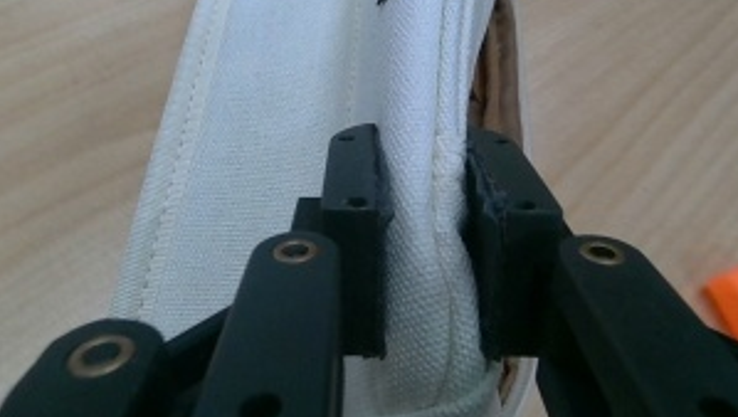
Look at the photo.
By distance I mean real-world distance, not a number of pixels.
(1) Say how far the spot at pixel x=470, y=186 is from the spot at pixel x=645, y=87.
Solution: 162 mm
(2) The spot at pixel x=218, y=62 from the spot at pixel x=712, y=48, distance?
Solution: 217 mm
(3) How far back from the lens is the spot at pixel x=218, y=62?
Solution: 188 mm
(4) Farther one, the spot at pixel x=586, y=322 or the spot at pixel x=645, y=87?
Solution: the spot at pixel x=645, y=87
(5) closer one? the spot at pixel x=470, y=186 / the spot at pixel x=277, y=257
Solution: the spot at pixel x=277, y=257
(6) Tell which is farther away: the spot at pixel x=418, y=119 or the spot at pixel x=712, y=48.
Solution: the spot at pixel x=712, y=48
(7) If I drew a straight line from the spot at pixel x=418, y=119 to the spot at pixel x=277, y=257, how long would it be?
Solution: 44 mm
